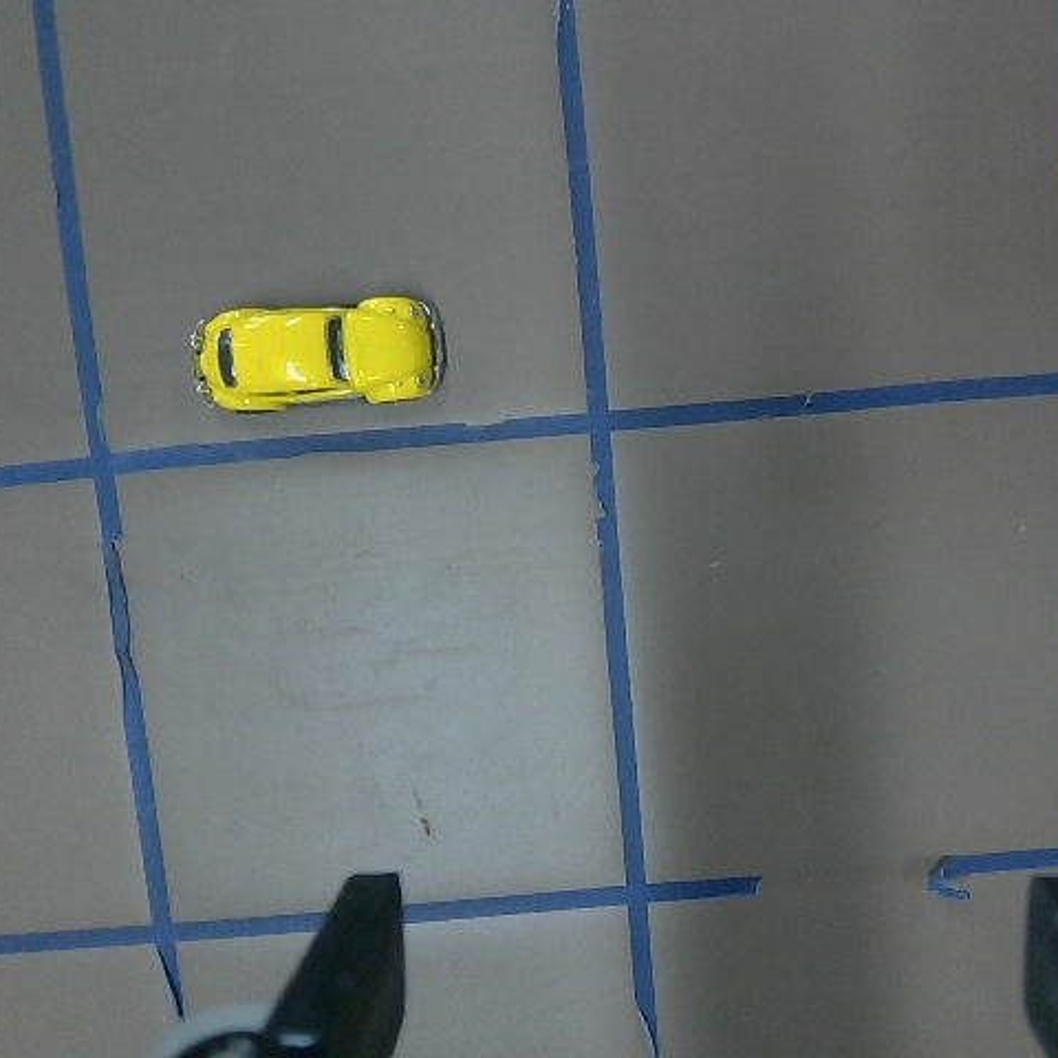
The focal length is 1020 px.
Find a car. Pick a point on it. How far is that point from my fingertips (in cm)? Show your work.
Where the fingertips would meet: at (706, 899), depth ≈ 16.0 cm
Car: at (380, 351), depth ≈ 45.9 cm
Forward = object depth − fingertip depth = 45.9 − 16.0 = 29.9 cm
Right of the fingertips ≈ -12.3 cm
Down from the fingertips ≈ -13.9 cm
Straight-line distance = √(forward² + right² + down²) = √(29.9² + (-12.3)² + (-13.9)²) = 35.2 cm
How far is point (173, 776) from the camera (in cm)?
51.0
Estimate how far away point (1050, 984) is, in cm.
13.6
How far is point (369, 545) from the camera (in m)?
0.50
